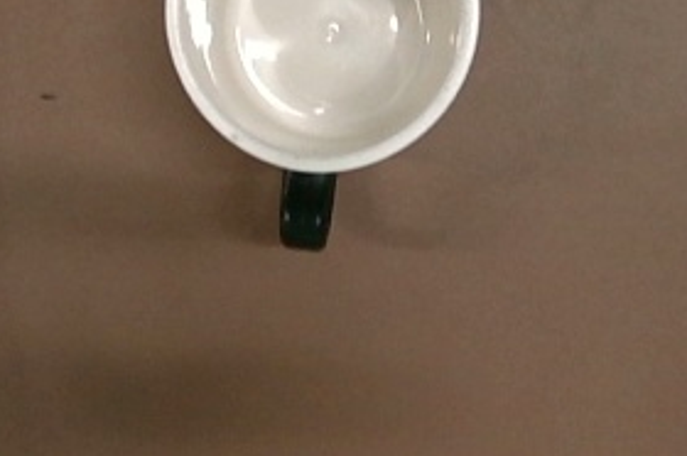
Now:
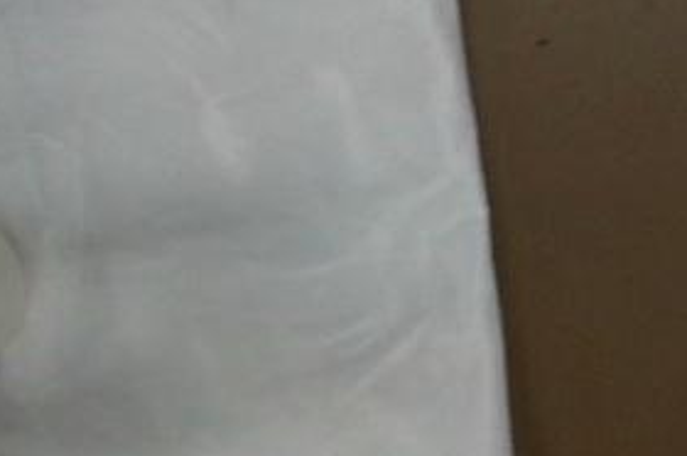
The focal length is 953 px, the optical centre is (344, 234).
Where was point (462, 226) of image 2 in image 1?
out of view
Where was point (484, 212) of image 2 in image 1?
out of view
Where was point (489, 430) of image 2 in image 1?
out of view
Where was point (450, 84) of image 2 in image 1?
out of view
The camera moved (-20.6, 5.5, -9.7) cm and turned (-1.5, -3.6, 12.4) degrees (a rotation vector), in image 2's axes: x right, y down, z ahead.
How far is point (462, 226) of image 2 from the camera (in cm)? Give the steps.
Match in image 1: out of view, so can't triangulate
Depth: about 48.8 cm
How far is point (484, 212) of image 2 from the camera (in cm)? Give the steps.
Match in image 1: out of view, so can't triangulate
Depth: about 48.7 cm
